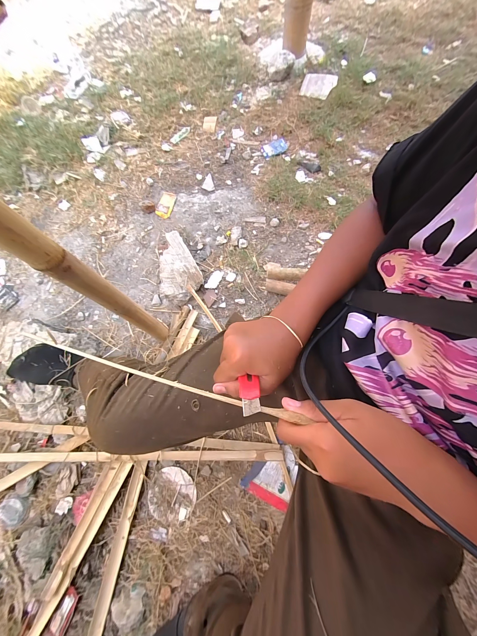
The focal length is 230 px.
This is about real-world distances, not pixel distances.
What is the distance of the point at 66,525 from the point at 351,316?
0.830 m

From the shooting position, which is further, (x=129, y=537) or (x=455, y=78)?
(x=455, y=78)

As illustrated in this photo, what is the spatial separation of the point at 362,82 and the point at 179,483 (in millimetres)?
1670

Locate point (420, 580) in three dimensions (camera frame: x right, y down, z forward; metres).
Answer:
(0.168, 0.240, 0.223)

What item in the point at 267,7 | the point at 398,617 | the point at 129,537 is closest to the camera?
the point at 398,617

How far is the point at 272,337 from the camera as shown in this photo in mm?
282

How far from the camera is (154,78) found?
1.070 m

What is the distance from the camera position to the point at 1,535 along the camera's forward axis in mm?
589

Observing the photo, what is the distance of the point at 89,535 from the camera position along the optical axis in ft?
1.895

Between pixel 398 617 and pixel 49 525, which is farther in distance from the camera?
pixel 49 525

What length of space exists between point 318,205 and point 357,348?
2.449 ft

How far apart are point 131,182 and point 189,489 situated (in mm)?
1098

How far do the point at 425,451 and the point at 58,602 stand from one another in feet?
2.772

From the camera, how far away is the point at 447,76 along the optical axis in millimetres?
972

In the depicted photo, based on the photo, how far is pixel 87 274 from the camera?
1.170ft

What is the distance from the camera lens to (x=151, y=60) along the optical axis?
3.589 ft

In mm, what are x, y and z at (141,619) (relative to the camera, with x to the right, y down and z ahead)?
(-213, 655, 526)

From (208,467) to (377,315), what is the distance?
0.588 metres

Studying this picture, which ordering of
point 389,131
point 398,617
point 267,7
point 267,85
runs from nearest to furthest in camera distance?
point 398,617, point 389,131, point 267,85, point 267,7

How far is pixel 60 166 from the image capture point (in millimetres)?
915

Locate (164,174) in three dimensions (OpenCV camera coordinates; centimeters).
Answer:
(-30.8, -60.7, 94.2)

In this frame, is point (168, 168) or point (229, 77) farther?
point (229, 77)

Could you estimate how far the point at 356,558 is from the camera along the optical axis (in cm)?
23.7
